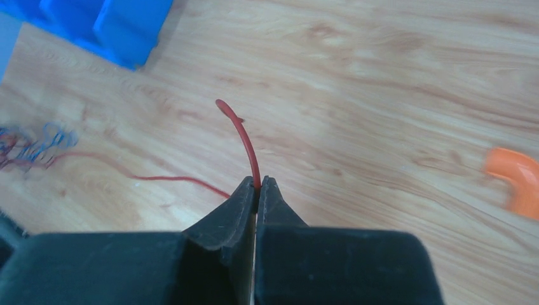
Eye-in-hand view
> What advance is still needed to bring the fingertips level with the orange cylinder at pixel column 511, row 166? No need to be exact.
about 10 centimeters
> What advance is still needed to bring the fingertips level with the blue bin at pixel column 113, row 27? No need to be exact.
about 34 centimeters
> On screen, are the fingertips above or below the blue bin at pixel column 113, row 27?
below
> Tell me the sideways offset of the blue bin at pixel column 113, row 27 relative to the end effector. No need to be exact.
left by 24 centimeters
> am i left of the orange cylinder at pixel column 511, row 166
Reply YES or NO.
YES
